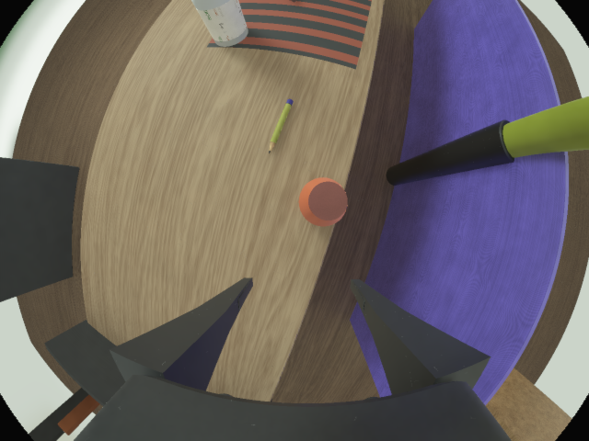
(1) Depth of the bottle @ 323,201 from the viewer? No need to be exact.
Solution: 6 inches
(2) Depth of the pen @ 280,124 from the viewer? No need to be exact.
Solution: 10 inches
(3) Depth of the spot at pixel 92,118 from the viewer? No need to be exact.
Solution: 35 inches
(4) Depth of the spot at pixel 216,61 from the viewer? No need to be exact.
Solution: 11 inches
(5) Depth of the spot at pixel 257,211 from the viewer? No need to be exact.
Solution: 11 inches
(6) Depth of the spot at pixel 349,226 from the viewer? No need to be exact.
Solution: 35 inches
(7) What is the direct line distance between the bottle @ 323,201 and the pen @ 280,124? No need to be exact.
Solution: 6 inches
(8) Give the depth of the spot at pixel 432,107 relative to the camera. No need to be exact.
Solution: 24 inches
